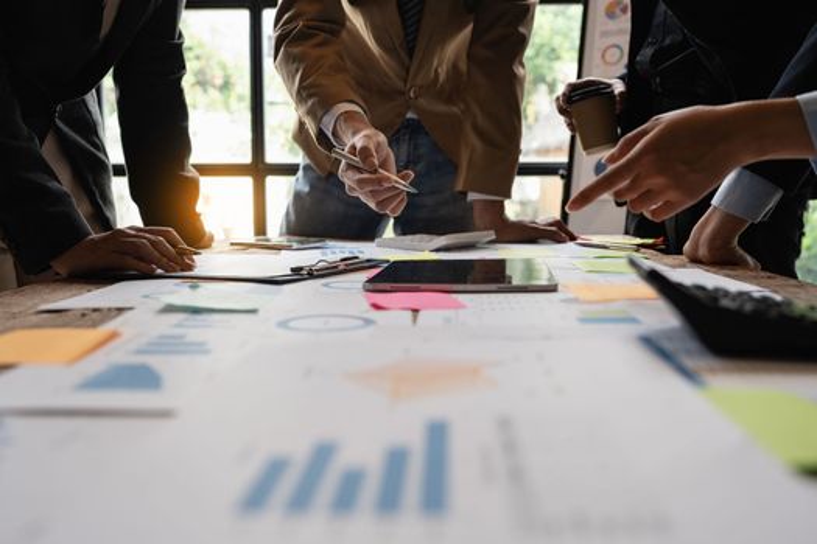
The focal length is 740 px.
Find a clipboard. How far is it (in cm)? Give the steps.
Location: (265, 278)
Edges: (87, 275), (386, 263)
Size in pixels = √((386 − 87)² + (275 − 263)²) = 299 px
True size ≈ 33.2 cm
Depth = focal length × true size ÷ size in pixels = 740 × 33.2 ÷ 299 = 82.2 cm
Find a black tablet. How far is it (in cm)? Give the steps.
Location: (466, 275)
Edges: (366, 280), (553, 275)
Size in pixels = √((553 − 366)² + (280 − 275)²) = 187 px
True size ≈ 19.0 cm
Depth = focal length × true size ÷ size in pixels = 740 × 19.0 ÷ 187 = 75.2 cm
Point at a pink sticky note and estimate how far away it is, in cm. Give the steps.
Location: (413, 300)
Edges: (366, 299), (464, 305)
Size in pixels = √((464 − 366)² + (305 − 299)²) = 98 px
True size ≈ 8.8 cm
Depth = focal length × true size ÷ size in pixels = 740 × 8.8 ÷ 98 = 66.4 cm
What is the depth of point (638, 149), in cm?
73.9
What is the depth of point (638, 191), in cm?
76.9
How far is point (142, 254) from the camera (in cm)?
81.5
